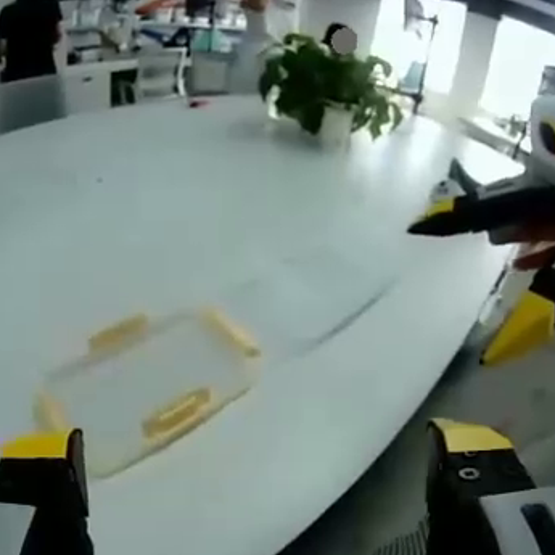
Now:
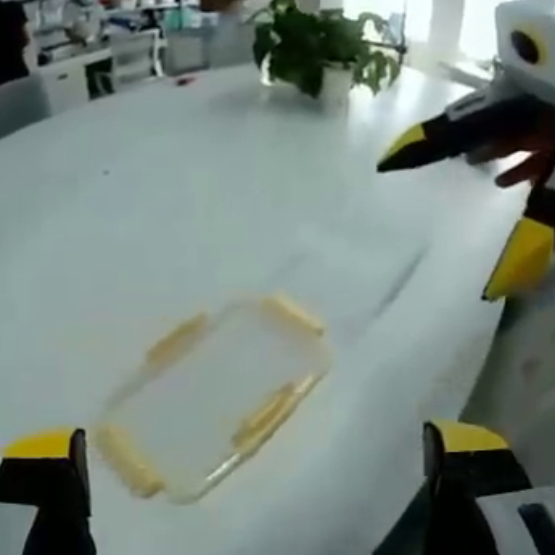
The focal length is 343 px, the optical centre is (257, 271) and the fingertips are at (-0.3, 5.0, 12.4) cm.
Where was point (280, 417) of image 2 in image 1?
[195, 419]
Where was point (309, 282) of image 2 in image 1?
[258, 305]
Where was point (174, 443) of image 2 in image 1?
[99, 422]
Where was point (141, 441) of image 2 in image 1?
[71, 415]
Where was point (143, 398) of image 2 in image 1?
[81, 379]
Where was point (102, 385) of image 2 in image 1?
[48, 361]
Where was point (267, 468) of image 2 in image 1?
[174, 463]
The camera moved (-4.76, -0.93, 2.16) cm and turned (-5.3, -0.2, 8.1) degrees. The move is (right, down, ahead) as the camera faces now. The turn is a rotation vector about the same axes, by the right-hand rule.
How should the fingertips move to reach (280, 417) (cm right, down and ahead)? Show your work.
Same point in image 1: (195, 419)
Lens distortion: too large to triangulate
Estimated depth ≈ 23.4 cm
Right of the camera ≈ 1.7 cm
Down from the camera ≈ 10.7 cm
From the fingertips = (right, down, depth) - fingertips = (1.7, 10.7, 23.4) - (-0.3, 5.0, 12.4) = (2.0, 5.7, 11.0) cm
If I closed now, would that point be between the fingertips? no
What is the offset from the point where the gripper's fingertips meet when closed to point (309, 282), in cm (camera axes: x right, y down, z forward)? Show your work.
Same point in image 1: (258, 305)
Lens distortion: small
Without the rotation = (258, 305) rotated by (5.3, 0.2, -8.1) degrees = (262, 273)
Shift in x = 262 - 309 = -47 px
Pixels from centre = 262 - 257 = 5 px
Depth = (focal length * move right - pixels from centre * move ahead) / shift = (343 * (-4.76) - 5 * 2.16) / (-47) = (-1632.68 - 10.8) / (-47) = -1643.48 / (-47) = 35.0 cm
Right of the camera = (x - centre x) * depth / focal length = (309 - 257) * 35.0 / 343 = 5.3 cm
Down from the camera = (y - centre y) * depth / focal length = (282 - 271) * 35.0 / 343 = 1.1 cm
From the fingertips = (right, down, depth) - fingertips = (5.3, 1.1, 35.0) - (-0.3, 5.0, 12.4) = (5.6, -3.9, 22.6) cm
If I closed now, would that point be between the fingertips? no
